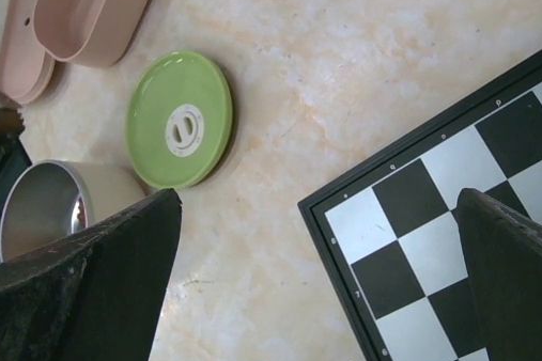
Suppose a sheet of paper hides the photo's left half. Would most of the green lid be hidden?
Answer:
yes
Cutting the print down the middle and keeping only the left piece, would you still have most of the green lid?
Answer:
yes
